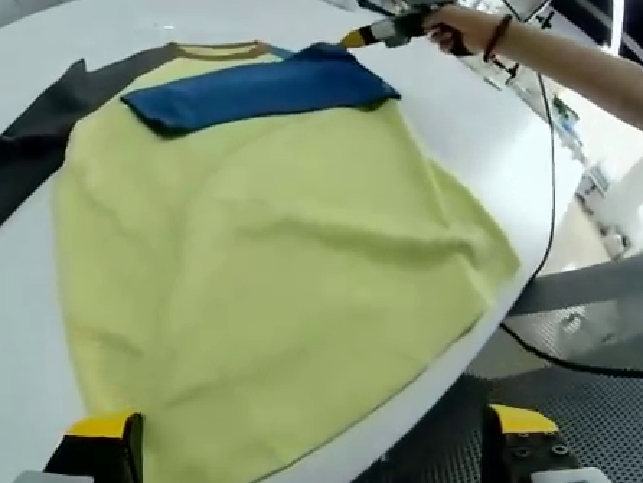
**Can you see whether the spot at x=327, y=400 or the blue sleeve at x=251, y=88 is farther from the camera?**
The blue sleeve at x=251, y=88

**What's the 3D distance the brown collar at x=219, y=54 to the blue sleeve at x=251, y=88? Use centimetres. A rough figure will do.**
12 cm

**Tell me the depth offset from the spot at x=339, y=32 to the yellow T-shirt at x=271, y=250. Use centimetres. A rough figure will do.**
-40 cm

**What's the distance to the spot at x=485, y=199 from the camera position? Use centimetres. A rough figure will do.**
32 cm

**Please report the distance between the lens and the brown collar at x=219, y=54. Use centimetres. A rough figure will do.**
32 cm

